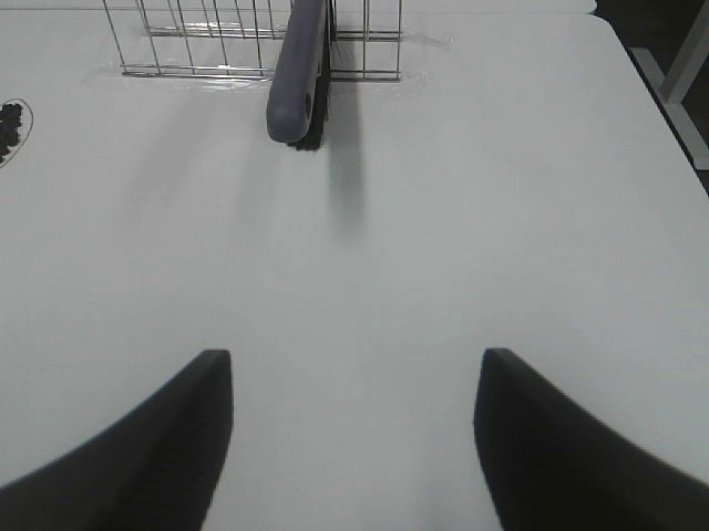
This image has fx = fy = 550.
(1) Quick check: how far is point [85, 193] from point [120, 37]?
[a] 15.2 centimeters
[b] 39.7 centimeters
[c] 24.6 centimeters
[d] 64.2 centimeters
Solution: c
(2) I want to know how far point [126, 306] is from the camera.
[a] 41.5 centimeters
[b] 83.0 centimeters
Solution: a
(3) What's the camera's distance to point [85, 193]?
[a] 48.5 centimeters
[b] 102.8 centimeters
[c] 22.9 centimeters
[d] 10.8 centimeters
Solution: a
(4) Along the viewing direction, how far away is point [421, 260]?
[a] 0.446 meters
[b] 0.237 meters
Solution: a
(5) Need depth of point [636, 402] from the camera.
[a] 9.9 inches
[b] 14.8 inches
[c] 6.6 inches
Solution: b
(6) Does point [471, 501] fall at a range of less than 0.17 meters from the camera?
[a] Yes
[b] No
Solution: b
